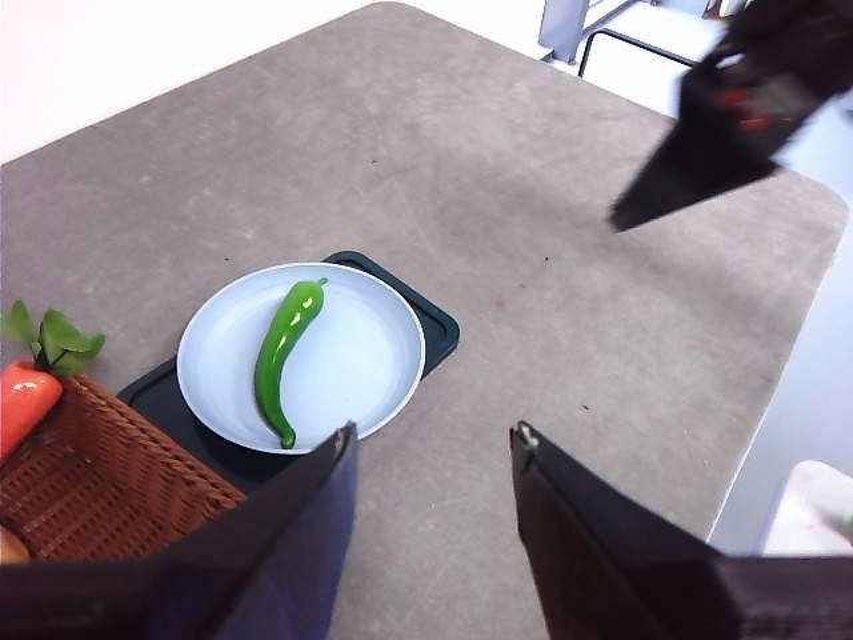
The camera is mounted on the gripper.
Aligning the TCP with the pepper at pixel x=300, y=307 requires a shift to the left.
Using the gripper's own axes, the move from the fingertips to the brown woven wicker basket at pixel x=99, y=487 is 24 centimetres left, 19 centimetres down and 25 centimetres forward.
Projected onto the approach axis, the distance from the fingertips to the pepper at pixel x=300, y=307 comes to 40 centimetres.
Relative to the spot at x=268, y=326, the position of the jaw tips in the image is lower.
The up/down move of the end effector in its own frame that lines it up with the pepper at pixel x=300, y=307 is 11 centimetres down.
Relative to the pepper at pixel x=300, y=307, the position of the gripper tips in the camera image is lower.
